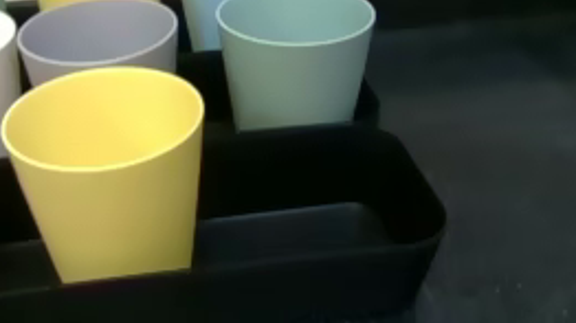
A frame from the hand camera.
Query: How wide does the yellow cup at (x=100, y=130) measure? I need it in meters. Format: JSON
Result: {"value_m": 0.064}
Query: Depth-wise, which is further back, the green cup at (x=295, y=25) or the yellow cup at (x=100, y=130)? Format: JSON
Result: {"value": "green cup"}
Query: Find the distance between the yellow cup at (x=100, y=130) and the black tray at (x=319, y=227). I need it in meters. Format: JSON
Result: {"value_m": 0.112}
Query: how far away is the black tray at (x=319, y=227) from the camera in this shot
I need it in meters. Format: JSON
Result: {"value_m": 0.335}
